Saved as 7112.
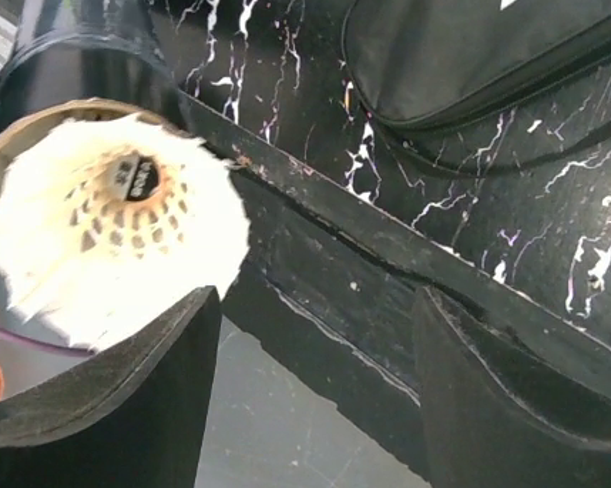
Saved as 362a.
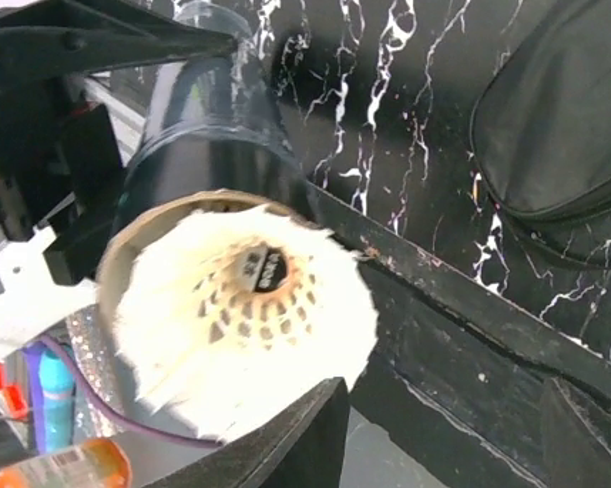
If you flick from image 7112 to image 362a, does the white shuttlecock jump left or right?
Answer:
right
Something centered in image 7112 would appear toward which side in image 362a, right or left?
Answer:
right
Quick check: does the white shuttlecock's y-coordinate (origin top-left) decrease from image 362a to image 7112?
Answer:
yes
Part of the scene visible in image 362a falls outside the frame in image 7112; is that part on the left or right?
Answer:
left
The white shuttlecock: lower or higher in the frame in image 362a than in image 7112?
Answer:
lower
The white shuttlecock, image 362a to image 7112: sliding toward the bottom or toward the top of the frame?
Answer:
toward the top
